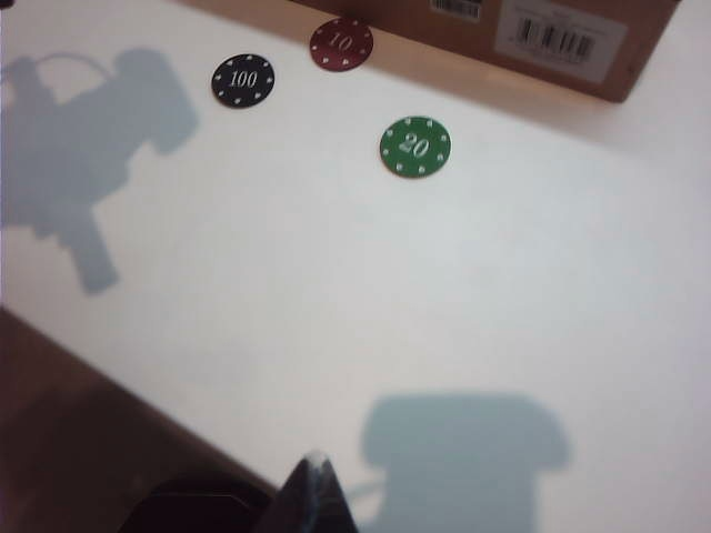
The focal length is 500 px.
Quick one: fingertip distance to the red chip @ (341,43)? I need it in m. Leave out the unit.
0.269
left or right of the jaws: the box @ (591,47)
right
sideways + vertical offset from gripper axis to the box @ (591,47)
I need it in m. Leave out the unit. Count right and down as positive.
[0.116, -0.043]
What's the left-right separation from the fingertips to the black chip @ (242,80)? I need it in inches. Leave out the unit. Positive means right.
-2.7
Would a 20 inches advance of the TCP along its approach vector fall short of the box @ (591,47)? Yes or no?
no
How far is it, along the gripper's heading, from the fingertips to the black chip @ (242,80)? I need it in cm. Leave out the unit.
25.3
